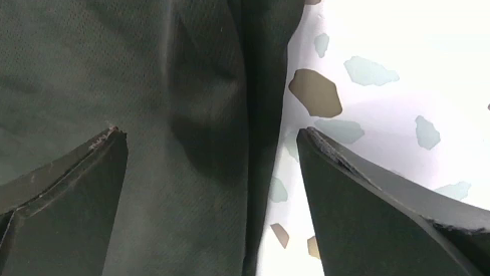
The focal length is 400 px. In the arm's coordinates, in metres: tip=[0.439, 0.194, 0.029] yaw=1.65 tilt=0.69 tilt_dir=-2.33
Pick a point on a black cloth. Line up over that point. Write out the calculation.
Black cloth: pixel (56, 12)
Going straight down, the gripper lands at: (216, 131)
Error right in the picture ~ -0.079 m
Error up in the picture ~ 0.038 m
Picture right, in the arm's axes = (cos(yaw), sin(yaw)) = (cos(1.65), sin(1.65)) = (-0.079, 0.997)
Picture up, in the arm's axes = (-sin(yaw), cos(yaw)) = (-0.997, -0.079)
Move = error right * picture right + error up * picture up = -0.079 * (-0.079, 0.997) + 0.038 * (-0.997, -0.079) = (-0.032, -0.082) m
Goal = tip + move = (0.439, 0.194) + (-0.032, -0.082) = (0.407, 0.112) m
Distance to move = sqrt((-0.032)**2 + (-0.082)**2) = 0.088 m
Lined up to begin with (within 0.02 m)? 0.088 >= 0.02, so no
